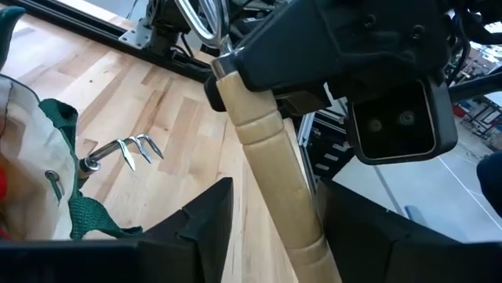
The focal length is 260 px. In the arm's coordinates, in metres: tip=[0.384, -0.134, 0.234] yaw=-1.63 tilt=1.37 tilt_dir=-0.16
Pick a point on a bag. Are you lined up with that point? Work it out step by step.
Bag: pixel (37, 132)
Where the gripper would land if lowered vertically: below the image
Gap right in the image: about -0.140 m
Gap up in the image: about 0.074 m
Image right, in the arm's axes = (cos(yaw), sin(yaw)) = (cos(-1.63), sin(-1.63)) = (-0.059, -0.998)
Image up, in the arm's axes = (-sin(yaw), cos(yaw)) = (0.998, -0.059)
Move = gap right * image right + gap up * image up = -0.140 * (-0.059, -0.998) + 0.074 * (0.998, -0.059) = (0.082, 0.135) m
New position = tip + move = (0.384, -0.134) + (0.082, 0.135) = (0.466, 0.001) m
Length of the move = sqrt(0.082^2 + 0.135^2) = 0.158 m
Lined up (within 0.02 m)? 0.158 >= 0.02, so no
